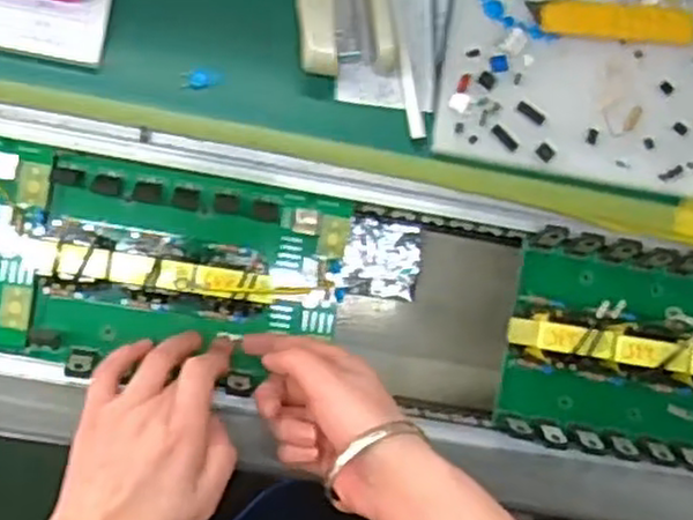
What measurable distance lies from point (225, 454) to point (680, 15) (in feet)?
1.245

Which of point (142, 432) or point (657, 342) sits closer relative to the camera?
point (142, 432)

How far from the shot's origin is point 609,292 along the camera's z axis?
548 mm

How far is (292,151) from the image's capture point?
0.503m

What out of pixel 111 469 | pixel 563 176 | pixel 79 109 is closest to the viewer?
pixel 111 469

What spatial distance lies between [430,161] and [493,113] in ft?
0.153

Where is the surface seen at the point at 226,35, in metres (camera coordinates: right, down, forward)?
(-0.072, -0.133, 0.497)

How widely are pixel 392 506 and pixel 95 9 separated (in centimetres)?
31.7

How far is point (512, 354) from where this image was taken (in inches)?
20.82

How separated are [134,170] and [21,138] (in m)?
0.068

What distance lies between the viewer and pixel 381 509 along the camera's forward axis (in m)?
0.412

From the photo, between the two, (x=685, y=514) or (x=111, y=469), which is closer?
(x=111, y=469)

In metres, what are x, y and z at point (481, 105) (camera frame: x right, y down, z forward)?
(0.079, -0.091, 0.508)

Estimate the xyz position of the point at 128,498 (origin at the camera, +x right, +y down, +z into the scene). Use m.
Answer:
(-0.108, 0.119, 0.405)

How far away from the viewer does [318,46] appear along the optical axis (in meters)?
0.480

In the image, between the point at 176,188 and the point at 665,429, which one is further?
the point at 665,429

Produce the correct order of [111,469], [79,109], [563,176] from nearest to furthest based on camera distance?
[111,469] < [79,109] < [563,176]

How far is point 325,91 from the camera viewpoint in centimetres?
50.6

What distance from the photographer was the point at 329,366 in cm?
43.6

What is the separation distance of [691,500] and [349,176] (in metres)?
0.295

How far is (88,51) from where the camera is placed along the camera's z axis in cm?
47.2

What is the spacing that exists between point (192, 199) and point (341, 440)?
0.177 metres

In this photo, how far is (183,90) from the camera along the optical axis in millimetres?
488
